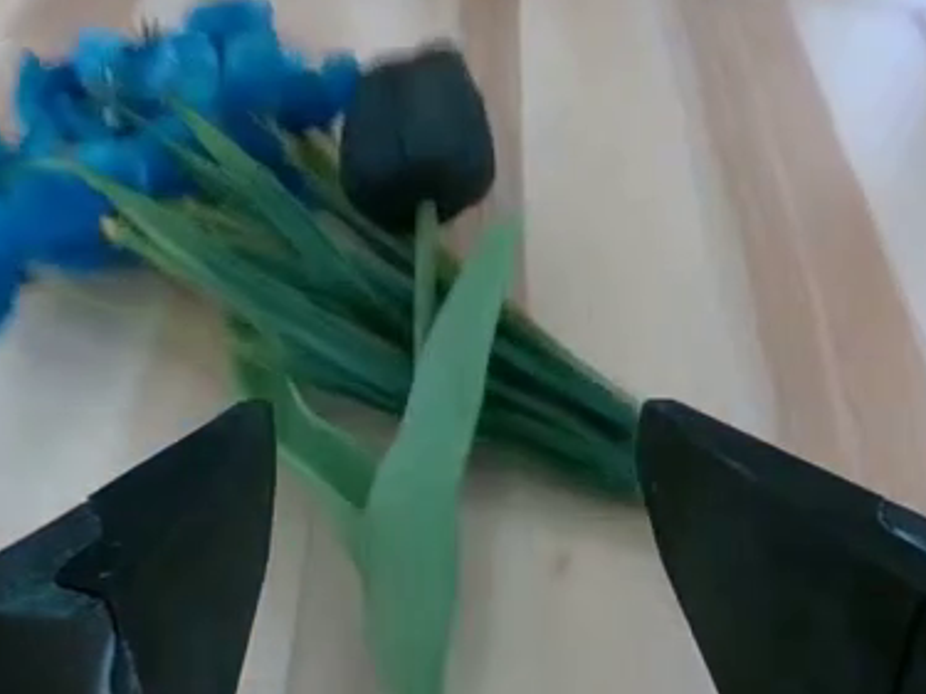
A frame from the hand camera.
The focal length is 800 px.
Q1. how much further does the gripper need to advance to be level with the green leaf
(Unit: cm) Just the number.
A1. 3.2

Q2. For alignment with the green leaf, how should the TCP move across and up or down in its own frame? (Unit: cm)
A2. left by 0.1, down by 2.3

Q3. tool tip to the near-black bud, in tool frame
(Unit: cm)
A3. left by 0.3, up by 3.0, forward by 8.3

